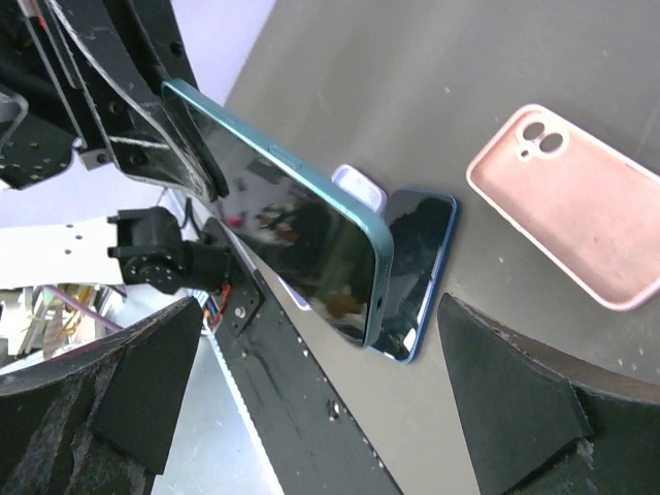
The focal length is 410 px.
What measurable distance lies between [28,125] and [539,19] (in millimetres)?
395

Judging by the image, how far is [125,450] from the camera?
3.65 inches

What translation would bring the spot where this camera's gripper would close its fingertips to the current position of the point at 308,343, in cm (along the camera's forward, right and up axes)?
(27.9, -1.9, -7.8)

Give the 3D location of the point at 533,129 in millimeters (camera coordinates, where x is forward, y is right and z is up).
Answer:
(307, 156, 93)

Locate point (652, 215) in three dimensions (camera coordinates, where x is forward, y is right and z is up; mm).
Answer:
(245, 198, 22)

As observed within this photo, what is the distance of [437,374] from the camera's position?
0.321 meters

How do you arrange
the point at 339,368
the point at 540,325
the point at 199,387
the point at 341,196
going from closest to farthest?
the point at 341,196 < the point at 540,325 < the point at 339,368 < the point at 199,387

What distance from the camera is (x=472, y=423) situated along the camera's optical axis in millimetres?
115

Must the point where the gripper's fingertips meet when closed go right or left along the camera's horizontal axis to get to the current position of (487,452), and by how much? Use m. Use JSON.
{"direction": "right", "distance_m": 0.045}

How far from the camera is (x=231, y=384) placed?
499mm

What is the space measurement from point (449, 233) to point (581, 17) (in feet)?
0.616

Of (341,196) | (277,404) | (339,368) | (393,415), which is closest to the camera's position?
(341,196)

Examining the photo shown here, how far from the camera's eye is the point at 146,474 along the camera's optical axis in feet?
0.341

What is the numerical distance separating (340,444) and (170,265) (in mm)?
269

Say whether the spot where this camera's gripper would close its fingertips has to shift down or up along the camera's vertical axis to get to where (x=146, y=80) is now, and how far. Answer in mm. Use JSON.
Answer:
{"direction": "up", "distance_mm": 108}

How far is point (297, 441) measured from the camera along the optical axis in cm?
40.4

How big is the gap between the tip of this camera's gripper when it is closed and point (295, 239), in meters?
0.030

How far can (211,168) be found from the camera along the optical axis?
196 millimetres

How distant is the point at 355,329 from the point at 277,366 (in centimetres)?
31.0

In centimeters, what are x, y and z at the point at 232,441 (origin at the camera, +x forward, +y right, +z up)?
(47.7, -11.6, -22.7)

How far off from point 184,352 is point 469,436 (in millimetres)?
92

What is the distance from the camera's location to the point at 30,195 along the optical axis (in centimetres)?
67.9

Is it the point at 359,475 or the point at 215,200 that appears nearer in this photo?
the point at 215,200

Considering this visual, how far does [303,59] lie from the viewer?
0.548 m

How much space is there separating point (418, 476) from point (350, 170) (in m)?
0.288

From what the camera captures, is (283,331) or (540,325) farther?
(283,331)

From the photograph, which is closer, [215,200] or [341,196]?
[341,196]
